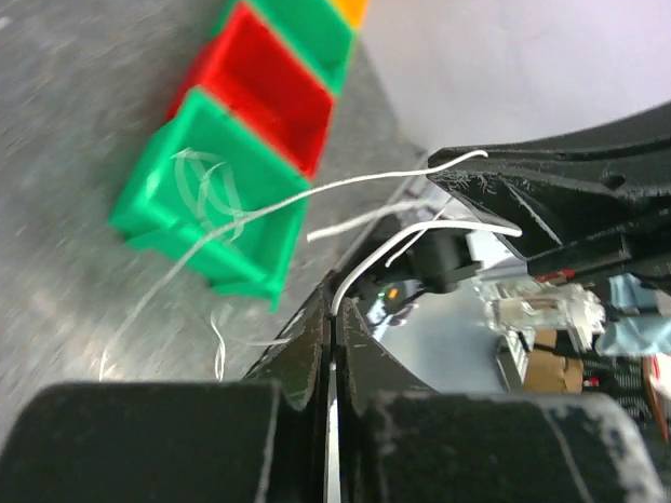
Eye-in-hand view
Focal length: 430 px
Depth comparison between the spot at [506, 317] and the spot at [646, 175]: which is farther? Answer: the spot at [506, 317]
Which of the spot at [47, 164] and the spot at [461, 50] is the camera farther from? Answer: the spot at [461, 50]
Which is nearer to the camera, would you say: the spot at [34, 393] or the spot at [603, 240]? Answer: the spot at [603, 240]
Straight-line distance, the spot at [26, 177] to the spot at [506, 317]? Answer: 33 inches
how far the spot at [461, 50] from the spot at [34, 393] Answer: 28 inches
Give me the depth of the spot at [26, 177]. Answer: 12 inches
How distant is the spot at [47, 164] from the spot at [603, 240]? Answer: 15 inches
